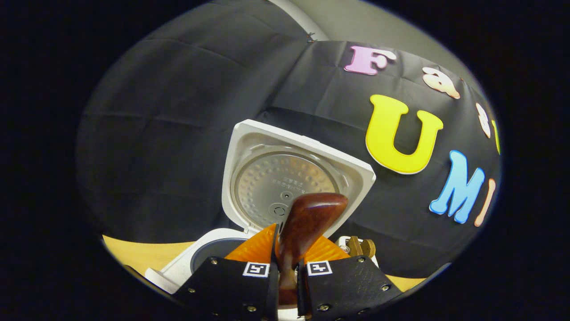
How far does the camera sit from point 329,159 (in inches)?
6.95

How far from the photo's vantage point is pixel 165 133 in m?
0.545

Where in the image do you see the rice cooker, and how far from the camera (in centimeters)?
(285,178), 19.8 centimeters

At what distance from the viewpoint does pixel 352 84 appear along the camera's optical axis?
51.9 centimetres

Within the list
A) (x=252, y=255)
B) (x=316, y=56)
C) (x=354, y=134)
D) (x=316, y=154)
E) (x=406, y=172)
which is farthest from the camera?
(x=316, y=56)

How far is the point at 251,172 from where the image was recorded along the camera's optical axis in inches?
7.97

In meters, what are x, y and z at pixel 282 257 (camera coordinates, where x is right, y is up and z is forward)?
(-0.002, -0.068, 0.074)

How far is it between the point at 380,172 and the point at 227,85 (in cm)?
88.8

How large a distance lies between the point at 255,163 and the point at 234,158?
33 mm

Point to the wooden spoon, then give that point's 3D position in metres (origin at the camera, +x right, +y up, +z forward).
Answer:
[307, 223], at (0.010, -0.033, 0.064)

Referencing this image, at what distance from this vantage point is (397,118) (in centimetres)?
39.9

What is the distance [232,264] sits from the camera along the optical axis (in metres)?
0.062

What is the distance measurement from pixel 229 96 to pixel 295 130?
448mm

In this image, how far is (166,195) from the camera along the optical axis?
59.9 centimetres

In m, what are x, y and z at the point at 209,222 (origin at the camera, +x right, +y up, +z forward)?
(-0.465, -0.404, 0.714)

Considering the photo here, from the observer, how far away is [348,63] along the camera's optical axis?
0.537 metres

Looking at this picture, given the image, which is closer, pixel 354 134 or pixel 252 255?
pixel 252 255

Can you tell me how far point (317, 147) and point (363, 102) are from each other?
50.3 centimetres

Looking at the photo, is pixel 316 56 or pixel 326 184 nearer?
pixel 326 184
